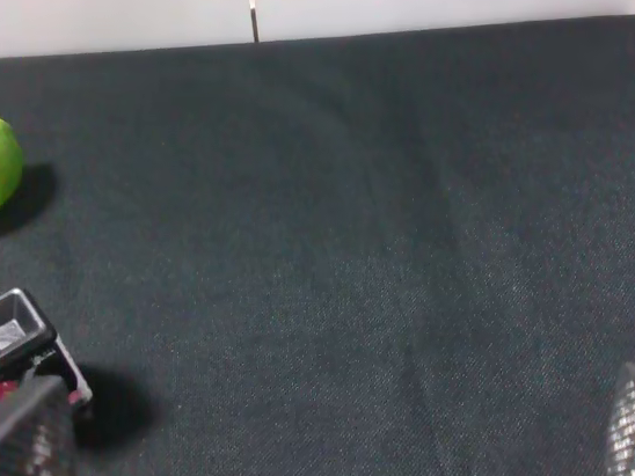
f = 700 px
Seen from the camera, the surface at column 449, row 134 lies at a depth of 56.9 centimetres.
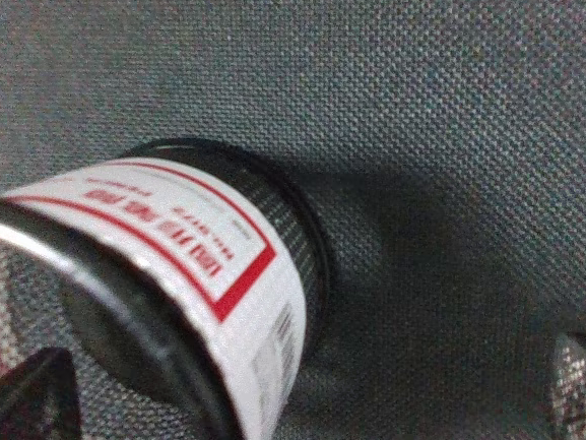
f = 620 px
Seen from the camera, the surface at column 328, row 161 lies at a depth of 17.0 centimetres.
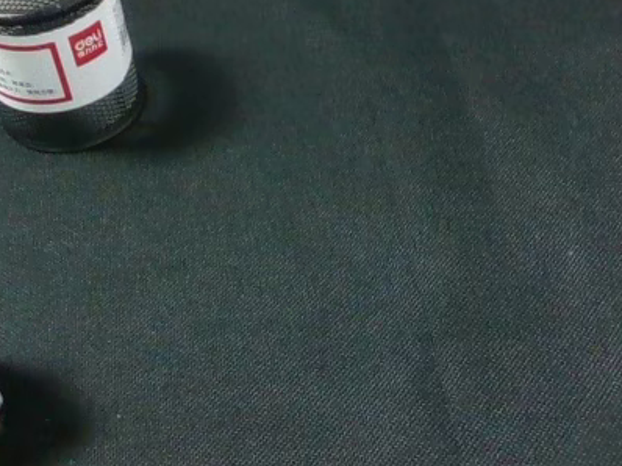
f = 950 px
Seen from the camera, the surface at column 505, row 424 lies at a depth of 41.1 centimetres.
